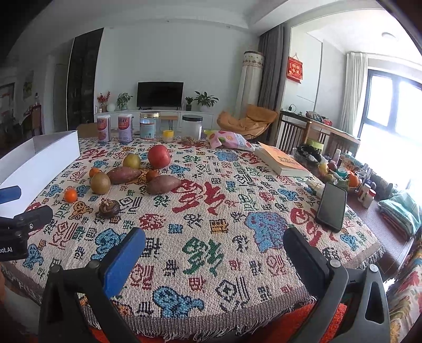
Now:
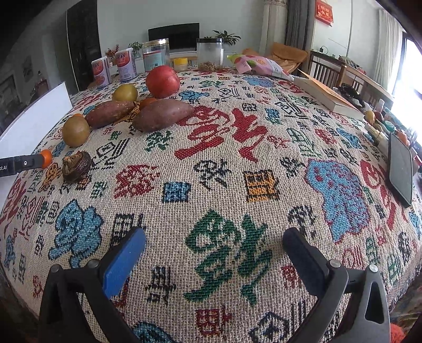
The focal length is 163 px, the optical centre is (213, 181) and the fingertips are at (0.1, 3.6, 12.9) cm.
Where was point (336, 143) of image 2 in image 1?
[273, 200]
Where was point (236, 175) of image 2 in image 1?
[205, 222]
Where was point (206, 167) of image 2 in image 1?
[190, 218]
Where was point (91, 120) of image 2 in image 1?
[111, 178]
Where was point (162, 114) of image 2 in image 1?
[163, 185]
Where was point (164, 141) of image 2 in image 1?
[165, 201]
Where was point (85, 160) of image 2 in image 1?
[117, 206]
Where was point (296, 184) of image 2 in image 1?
[238, 225]
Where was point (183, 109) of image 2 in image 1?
[175, 182]
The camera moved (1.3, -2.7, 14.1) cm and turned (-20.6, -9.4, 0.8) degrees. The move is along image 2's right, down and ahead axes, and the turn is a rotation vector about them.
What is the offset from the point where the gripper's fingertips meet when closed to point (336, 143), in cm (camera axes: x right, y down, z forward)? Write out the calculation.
Same point in image 1: (273, 200)
Lens distortion: too large to triangulate
Depth ≈ 19.0 cm
Right of the camera ≈ 18.6 cm
Down from the camera ≈ -5.7 cm
From the fingertips = (right, down, depth) − fingertips = (18.6, -5.7, 19.0) − (0.1, 3.6, 12.9) = (18.5, -9.3, 6.1) cm
Between the fingers? no
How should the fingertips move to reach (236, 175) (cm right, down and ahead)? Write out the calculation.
Same point in image 1: (205, 222)
Lens distortion: too large to triangulate
Depth ≈ 14.8 cm
Right of the camera = (x − centre x) × depth / focal length = (236 − 213) × 14.8 / 163 = 2.1 cm
Down from the camera = (y − centre y) × depth / focal length = (175 − 181) × 14.8 / 163 = -0.5 cm
From the fingertips = (right, down, depth) − fingertips = (2.1, -0.5, 14.8) − (0.1, 3.6, 12.9) = (2.0, -4.1, 1.9) cm
Between the fingers? no
